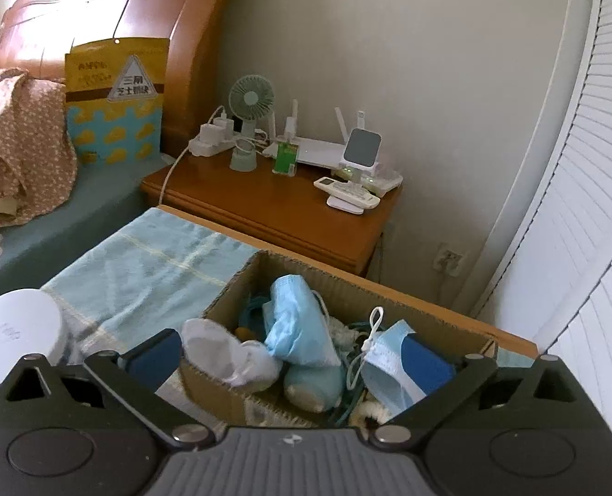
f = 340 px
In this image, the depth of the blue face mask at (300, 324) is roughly 23.6 cm.
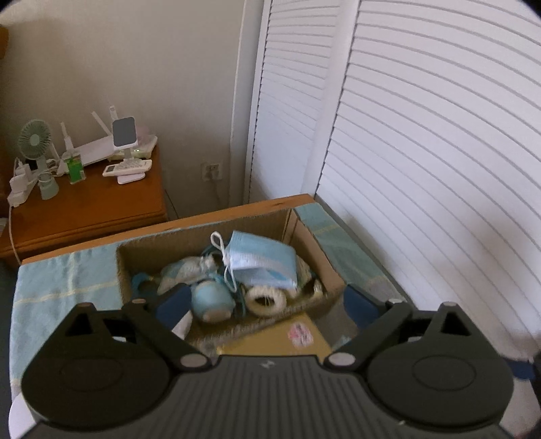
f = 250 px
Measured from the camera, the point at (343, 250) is 38.0 cm away.
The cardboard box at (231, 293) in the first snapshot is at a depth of 27.0 cm.
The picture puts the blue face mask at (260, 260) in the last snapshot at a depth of 25.7 cm.
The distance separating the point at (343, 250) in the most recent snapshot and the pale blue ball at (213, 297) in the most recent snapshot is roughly 22.1 cm.
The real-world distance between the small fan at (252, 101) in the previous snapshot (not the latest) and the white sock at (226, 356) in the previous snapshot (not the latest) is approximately 60.5 cm.
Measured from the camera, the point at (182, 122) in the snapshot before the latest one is 77.4 cm away.
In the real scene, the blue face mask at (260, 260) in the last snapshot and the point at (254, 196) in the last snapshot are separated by 70.8 cm, point to point.
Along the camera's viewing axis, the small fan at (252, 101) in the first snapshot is 68.1 cm out.
